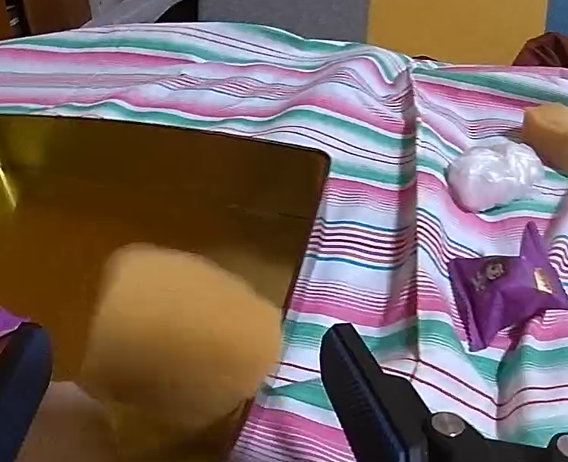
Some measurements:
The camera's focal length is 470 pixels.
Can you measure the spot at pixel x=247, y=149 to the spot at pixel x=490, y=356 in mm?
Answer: 176
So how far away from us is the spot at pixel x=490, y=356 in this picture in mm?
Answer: 219
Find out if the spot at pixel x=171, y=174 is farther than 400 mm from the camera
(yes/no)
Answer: No
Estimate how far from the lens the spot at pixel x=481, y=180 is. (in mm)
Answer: 281
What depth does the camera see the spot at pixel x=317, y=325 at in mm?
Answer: 226
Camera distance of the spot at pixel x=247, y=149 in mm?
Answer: 262
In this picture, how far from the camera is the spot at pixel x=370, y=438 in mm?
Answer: 87
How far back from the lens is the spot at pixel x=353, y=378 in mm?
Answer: 100
